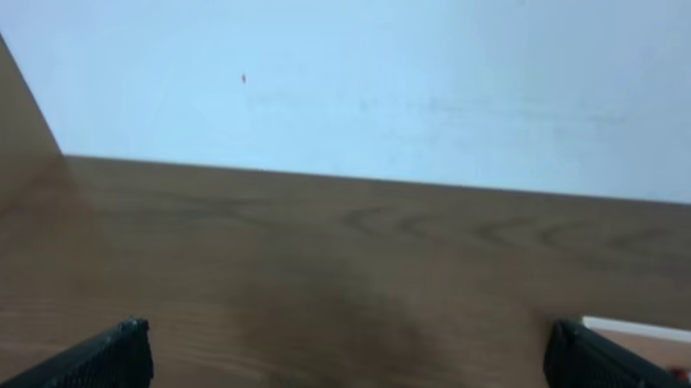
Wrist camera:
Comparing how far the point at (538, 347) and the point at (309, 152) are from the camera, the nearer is the point at (538, 347).
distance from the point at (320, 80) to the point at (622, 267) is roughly 49.7 cm
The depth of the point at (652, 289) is 53.9 cm.
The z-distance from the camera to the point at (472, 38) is 53.7 cm.
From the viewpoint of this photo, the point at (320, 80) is 59.7 cm away.
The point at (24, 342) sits 46.3 cm from the camera.
